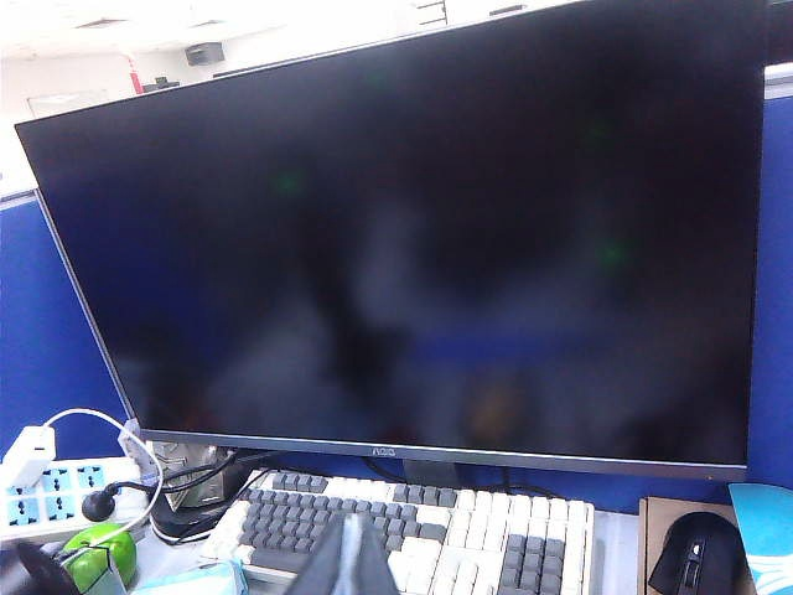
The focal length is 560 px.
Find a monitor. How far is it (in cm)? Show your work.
Position in the image: (409, 248)
Opposite edges: (55, 226), (755, 235)
Size in the image = √((755 − 55)² + (235 − 226)²) = 700 px
Actual size ≈ 59.0 cm
Depth = focal length × actual size / size in the image = 560 × 59.0 / 700 = 47.2 cm
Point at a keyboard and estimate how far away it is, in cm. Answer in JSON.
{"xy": [421, 534], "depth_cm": 61.4}
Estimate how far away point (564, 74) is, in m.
0.360
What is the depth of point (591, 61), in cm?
35.2
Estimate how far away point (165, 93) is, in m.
0.445
